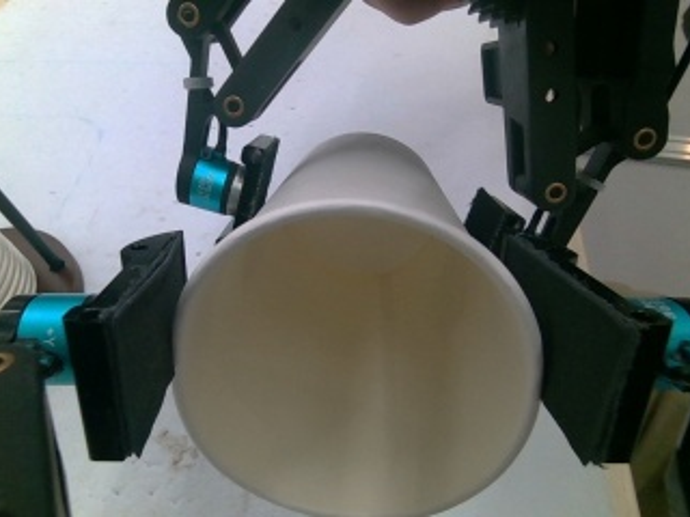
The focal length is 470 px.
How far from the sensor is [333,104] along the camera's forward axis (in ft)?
1.104

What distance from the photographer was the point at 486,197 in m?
0.126

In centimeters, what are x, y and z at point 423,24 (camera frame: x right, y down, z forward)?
(6.4, -19.4, 39.5)

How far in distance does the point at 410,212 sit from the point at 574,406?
0.128 ft

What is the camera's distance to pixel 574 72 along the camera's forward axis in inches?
4.63

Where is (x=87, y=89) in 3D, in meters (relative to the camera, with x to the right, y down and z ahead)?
(-0.206, -0.136, 0.355)

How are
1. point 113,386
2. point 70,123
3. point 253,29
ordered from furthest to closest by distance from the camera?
1. point 253,29
2. point 70,123
3. point 113,386

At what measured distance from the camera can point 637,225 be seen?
3.408 feet

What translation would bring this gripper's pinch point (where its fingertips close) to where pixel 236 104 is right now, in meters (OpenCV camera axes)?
(-0.026, -0.046, 0.000)

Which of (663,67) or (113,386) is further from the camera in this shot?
(663,67)

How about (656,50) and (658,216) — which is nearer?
(656,50)

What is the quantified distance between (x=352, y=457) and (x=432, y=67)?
0.328 metres

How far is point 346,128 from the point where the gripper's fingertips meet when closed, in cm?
22.9

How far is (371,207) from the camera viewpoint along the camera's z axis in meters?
0.070

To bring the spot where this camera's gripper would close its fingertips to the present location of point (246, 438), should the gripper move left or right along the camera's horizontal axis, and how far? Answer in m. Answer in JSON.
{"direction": "left", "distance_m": 0.018}

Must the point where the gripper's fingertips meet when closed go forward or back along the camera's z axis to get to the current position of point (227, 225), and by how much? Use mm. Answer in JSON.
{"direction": "forward", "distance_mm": 159}

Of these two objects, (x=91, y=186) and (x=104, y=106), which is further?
(x=104, y=106)

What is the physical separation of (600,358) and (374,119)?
0.914 feet

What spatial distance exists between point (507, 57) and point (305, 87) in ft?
0.833

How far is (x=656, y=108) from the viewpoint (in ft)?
0.364

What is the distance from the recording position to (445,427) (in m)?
0.092

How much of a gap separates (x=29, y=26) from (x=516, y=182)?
491mm

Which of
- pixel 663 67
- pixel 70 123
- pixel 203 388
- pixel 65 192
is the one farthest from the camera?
pixel 70 123

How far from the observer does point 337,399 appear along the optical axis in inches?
4.09

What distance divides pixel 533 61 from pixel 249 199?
76 millimetres

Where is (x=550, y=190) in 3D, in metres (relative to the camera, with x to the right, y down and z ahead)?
(0.050, -0.017, 0.120)

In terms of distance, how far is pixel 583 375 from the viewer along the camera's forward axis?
7.3 centimetres
